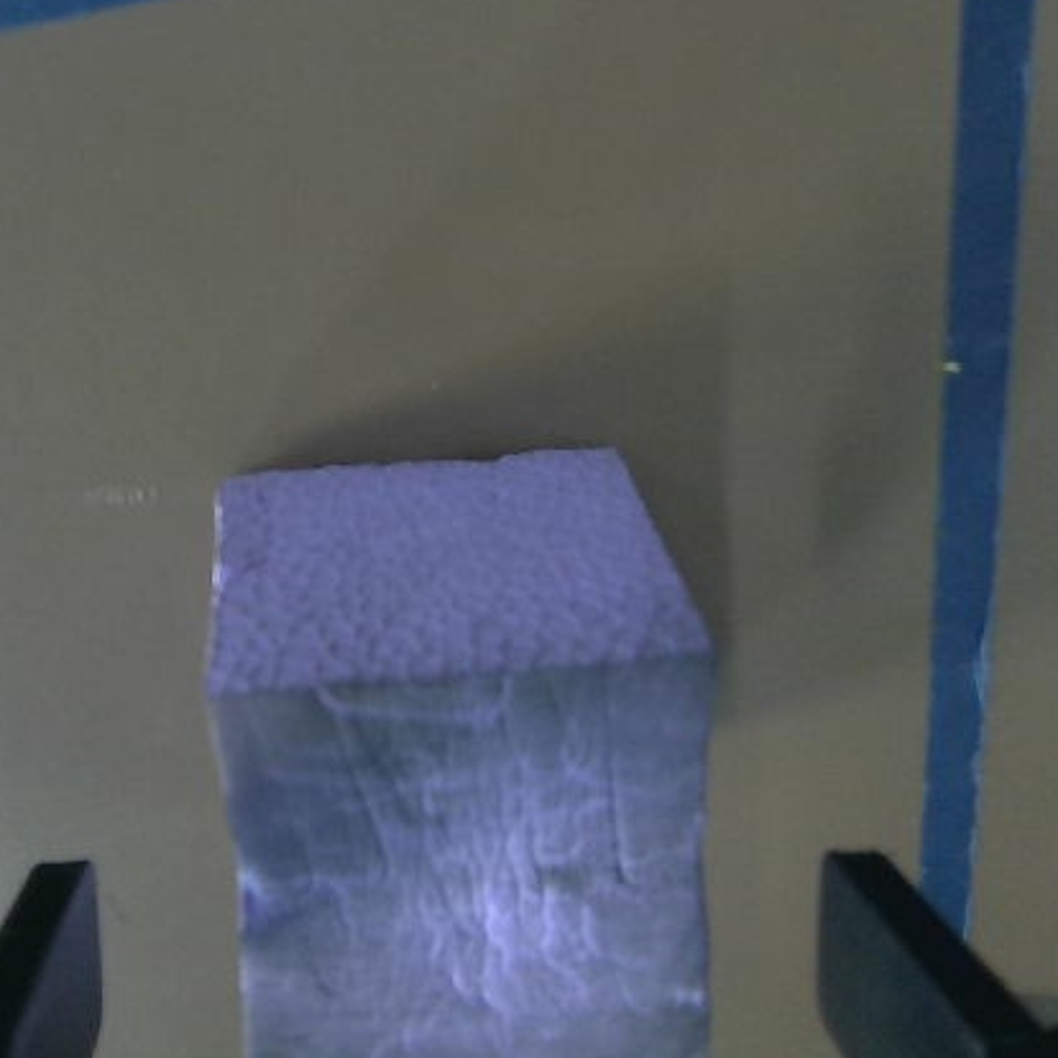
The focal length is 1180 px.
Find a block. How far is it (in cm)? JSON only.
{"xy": [461, 658], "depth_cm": 13.4}
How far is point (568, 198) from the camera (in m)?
0.166
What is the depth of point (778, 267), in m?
0.171
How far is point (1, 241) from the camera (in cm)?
16.6
